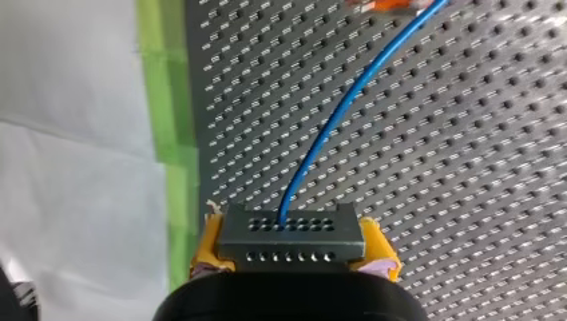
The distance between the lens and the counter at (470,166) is 14.8 inches.
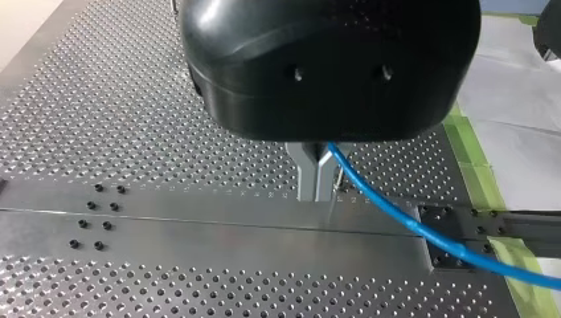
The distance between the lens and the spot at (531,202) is 23.7 inches.
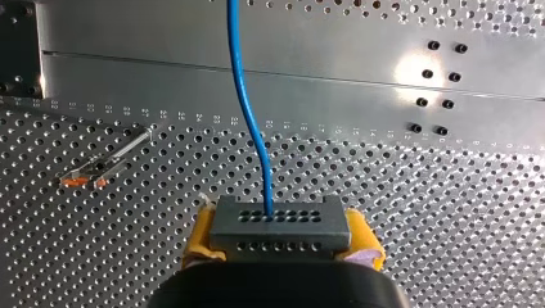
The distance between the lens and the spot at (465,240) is 19.3 inches.
